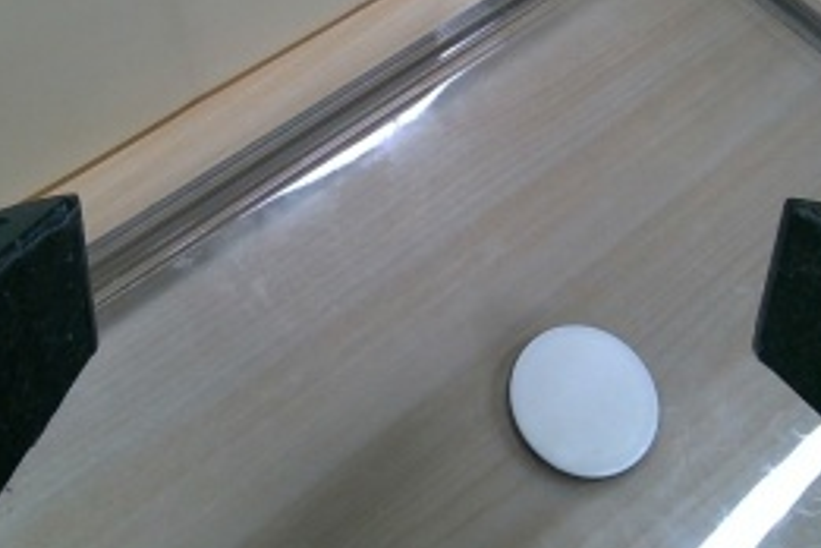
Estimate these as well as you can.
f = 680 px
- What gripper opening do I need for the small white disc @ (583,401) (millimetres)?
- It measures about 35 millimetres.
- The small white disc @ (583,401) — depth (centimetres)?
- Around 15.7 centimetres.
